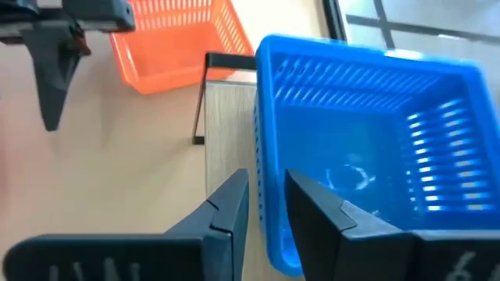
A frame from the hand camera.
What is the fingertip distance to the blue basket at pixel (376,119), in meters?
About 0.127 m.

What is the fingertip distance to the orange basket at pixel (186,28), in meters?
About 0.322 m.

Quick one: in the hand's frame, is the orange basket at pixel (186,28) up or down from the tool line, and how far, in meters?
Up: 0.080 m.

